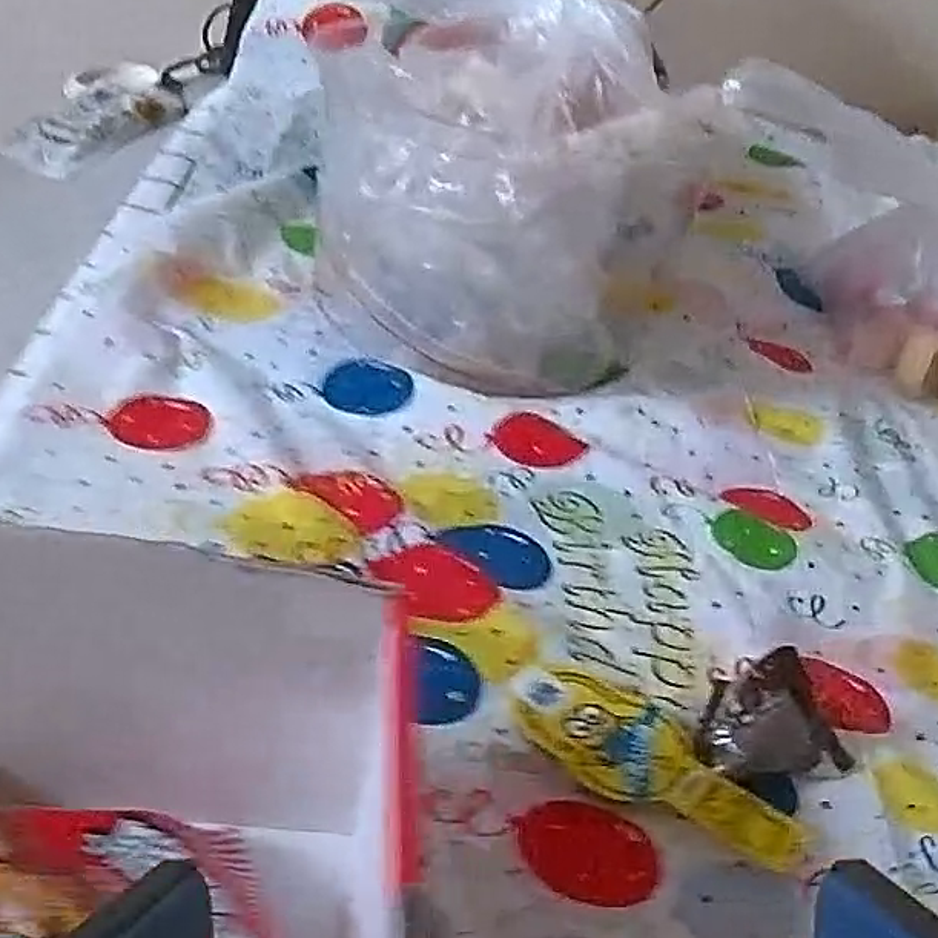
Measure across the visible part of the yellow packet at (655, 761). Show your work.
True span ≈ 12.1 cm
Edges: (514, 691), (812, 840)
Span in the image = √((812 − 514)² + (840 − 691)²) = 333 px
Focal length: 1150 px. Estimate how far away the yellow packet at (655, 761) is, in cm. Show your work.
Depth = focal length × true span ÷ span in the image = 1150 × 12.1 ÷ 333 = 41.8 cm
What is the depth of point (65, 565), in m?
0.283
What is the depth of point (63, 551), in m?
0.280
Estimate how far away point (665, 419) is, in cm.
59.9
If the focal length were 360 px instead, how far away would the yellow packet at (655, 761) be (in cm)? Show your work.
Depth = focal length × true span ÷ span in the image = 360 × 12.1 ÷ 333 = 13.1 cm
